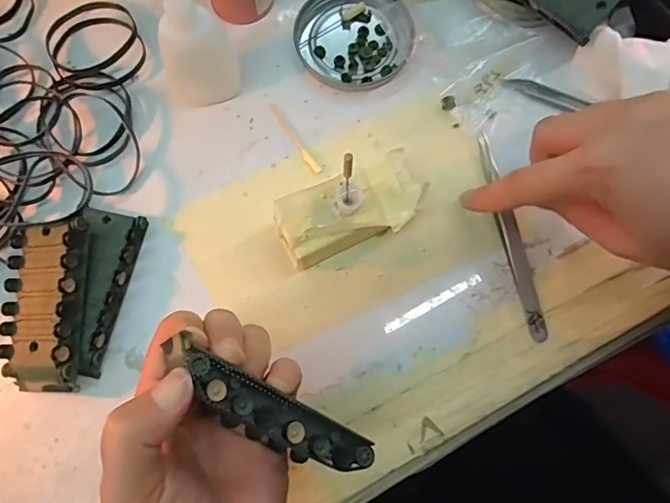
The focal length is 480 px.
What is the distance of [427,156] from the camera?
0.316 m

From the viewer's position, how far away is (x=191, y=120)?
1.046 ft

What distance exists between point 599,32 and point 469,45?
0.258ft

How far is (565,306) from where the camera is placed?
0.294 metres

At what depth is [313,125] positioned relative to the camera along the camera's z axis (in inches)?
12.53

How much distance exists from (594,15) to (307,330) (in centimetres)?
26.2

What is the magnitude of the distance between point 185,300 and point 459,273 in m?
0.167

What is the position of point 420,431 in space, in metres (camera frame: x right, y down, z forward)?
(0.047, 0.101, 0.274)

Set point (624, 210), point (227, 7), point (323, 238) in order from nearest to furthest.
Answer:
point (624, 210)
point (323, 238)
point (227, 7)

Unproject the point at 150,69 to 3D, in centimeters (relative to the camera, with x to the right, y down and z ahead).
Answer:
(-12.6, -12.4, 32.7)

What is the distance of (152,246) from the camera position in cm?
29.7

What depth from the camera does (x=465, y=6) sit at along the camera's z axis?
1.110ft

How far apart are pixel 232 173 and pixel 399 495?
0.324m

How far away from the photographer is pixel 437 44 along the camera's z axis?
327 mm

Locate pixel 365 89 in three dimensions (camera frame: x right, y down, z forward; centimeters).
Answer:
(2.0, -10.8, 32.5)

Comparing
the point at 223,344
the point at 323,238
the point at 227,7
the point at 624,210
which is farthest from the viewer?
the point at 227,7

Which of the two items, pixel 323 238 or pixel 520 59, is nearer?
pixel 323 238

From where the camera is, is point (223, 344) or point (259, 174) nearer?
point (223, 344)

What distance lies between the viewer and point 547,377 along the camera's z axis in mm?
281

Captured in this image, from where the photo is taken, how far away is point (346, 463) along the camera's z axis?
0.673ft

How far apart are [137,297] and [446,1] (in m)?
0.285

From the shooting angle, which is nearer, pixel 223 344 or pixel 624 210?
pixel 223 344

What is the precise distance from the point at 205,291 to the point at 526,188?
188 millimetres
